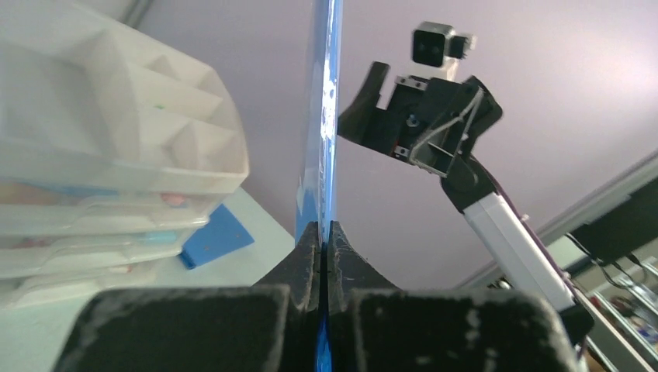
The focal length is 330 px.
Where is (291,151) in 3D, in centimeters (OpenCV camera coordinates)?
(-9.7, -8.8, 82.1)

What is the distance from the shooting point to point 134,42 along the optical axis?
1.182 feet

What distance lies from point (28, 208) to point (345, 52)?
630 millimetres

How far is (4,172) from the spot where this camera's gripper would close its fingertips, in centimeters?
23.0

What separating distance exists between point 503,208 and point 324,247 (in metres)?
0.40

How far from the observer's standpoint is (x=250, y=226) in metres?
0.73

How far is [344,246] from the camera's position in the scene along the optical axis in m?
0.11

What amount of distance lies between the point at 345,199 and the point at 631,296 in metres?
2.82

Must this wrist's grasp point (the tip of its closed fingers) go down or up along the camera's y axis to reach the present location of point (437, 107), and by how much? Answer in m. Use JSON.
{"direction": "up", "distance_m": 0.102}

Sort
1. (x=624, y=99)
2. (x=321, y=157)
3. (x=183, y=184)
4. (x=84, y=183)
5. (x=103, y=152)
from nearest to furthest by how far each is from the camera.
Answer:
(x=321, y=157), (x=84, y=183), (x=103, y=152), (x=183, y=184), (x=624, y=99)

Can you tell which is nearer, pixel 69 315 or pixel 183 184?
pixel 183 184

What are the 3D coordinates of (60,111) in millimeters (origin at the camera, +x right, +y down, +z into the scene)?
(-234, -66, 287)

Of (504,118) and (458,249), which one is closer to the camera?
(504,118)

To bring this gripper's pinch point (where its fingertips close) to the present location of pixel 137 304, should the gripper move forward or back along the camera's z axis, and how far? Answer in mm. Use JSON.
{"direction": "back", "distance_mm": 116}

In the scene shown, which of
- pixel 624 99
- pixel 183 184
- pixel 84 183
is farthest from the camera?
pixel 624 99

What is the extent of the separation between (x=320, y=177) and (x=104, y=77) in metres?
0.32

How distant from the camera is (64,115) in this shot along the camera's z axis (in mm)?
286

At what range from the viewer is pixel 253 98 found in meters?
0.80

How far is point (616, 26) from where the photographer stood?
0.64 meters

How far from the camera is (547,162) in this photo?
2.389 feet

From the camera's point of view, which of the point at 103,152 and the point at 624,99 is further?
the point at 624,99

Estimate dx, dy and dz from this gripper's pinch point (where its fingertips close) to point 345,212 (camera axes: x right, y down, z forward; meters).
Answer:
(0.040, 0.047, 0.700)

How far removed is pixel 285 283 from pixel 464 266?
842 mm

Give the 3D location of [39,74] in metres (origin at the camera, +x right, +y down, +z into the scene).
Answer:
(-0.263, -0.102, 0.298)

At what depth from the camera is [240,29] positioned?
75.5cm

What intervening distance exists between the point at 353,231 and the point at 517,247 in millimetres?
461

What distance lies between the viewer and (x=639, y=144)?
68.8 centimetres
